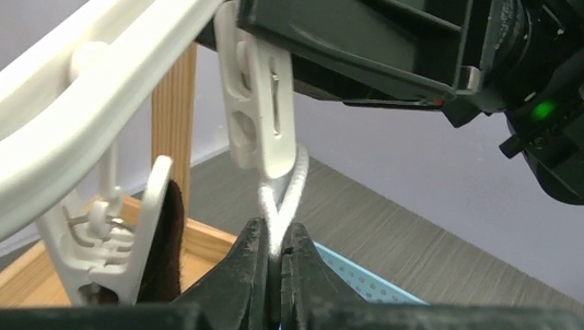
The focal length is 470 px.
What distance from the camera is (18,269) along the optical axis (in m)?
0.53

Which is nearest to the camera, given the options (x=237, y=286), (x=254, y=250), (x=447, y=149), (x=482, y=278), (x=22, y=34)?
(x=237, y=286)

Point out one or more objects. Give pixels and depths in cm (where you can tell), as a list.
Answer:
- cuff [279,217]: 14.0 cm
- hanger clip [260,106]

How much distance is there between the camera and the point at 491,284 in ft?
2.37

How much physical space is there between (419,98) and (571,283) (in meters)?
0.74

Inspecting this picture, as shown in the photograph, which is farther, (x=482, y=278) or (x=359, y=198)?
(x=359, y=198)

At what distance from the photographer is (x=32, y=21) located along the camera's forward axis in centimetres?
53.5

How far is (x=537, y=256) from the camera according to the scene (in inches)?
30.20

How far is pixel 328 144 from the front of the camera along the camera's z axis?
94.0 cm

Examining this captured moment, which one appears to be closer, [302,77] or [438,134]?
[302,77]

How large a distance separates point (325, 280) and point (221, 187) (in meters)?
0.73

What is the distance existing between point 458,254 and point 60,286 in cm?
59.3

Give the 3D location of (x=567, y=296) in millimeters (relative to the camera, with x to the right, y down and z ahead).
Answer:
(429, 206, 737)

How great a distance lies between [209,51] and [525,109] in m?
0.62

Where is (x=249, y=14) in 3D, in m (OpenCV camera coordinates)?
(-0.011, -0.038, 0.120)

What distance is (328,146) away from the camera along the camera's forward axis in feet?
3.09

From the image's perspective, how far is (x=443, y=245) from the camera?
0.79 metres

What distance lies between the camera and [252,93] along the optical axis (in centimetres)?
13.8
